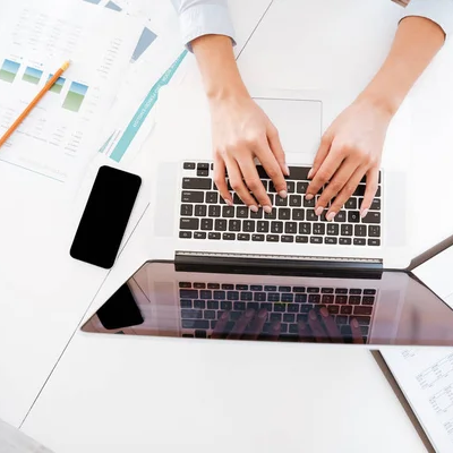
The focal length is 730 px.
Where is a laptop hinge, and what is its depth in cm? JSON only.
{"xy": [276, 265], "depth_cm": 90.4}
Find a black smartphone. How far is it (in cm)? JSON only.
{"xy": [105, 216], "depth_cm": 97.4}
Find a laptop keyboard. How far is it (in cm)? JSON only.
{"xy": [281, 216], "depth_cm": 90.3}
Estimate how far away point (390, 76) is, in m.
0.940
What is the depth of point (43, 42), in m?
1.022
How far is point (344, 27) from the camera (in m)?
0.992
